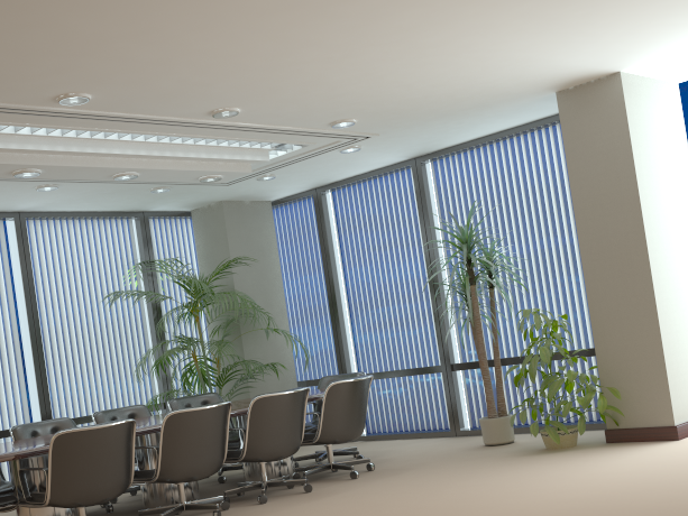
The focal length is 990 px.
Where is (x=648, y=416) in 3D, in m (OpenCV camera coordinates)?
(2.51, 1.31, 8.20)

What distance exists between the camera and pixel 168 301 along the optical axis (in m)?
11.8

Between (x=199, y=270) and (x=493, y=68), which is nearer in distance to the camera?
(x=493, y=68)

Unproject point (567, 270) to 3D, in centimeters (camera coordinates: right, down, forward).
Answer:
(218, 13, 980)

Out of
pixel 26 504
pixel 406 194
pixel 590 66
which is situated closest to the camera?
pixel 26 504

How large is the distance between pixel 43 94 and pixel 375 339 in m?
5.90

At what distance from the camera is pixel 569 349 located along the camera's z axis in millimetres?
9736

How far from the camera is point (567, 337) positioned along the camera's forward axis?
9759 mm

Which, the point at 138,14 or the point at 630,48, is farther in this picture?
the point at 630,48

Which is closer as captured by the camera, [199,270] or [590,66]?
[590,66]

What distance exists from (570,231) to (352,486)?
138 inches

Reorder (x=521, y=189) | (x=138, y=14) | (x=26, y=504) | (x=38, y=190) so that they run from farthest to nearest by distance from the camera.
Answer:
1. (x=521, y=189)
2. (x=38, y=190)
3. (x=26, y=504)
4. (x=138, y=14)

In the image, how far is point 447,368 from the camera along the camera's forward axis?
10611 mm

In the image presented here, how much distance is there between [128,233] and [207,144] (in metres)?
3.32

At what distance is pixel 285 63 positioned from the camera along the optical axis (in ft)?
21.7

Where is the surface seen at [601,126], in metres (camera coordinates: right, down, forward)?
(2.14, -1.09, 8.42)

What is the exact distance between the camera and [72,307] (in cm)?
1089

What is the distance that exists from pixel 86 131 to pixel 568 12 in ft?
12.2

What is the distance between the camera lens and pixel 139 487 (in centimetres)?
904

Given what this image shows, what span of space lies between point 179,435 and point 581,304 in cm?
446

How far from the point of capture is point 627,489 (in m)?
6.18

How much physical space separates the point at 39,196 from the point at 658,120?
586 centimetres

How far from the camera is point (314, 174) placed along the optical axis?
35.8 feet
